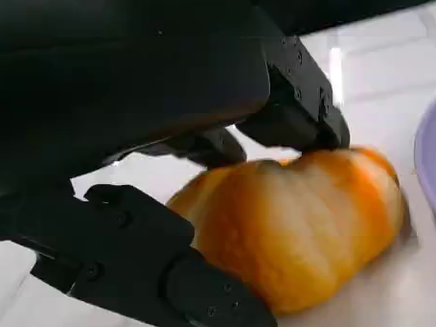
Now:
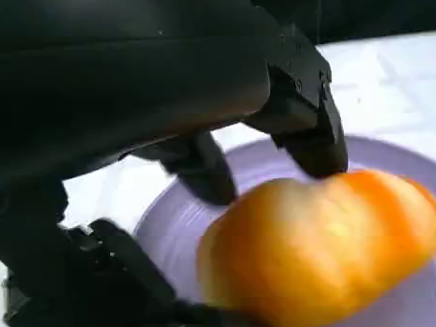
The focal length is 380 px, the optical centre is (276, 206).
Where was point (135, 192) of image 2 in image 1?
[373, 128]
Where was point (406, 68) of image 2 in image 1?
out of view
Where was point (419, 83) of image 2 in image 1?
out of view
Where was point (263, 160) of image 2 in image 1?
out of view
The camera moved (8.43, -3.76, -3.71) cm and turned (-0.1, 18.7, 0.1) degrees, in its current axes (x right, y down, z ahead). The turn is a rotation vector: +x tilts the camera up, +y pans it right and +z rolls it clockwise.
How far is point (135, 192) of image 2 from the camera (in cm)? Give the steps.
Match in image 1: (373, 128)
Lens distortion: small
With the camera's turn undone = (373, 128) rotated by (0.1, -18.7, -0.1) degrees = (247, 129)
Disparity in x = 247 - 135 = 112 px
Pixels from centre = 247 - 276 = -29 px
Depth = (focal length × move right - pixels from centre × move ahead) / disparity = (380 × 8.43 - (-29) × (-3.71)) / 112 = (3203.4 - 107.59) / 112 = 3095.81 / 112 = 27.6 cm
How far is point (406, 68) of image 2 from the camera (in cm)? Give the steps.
Match in image 1: out of view, so can't triangulate
Depth ≈ 39.3 cm
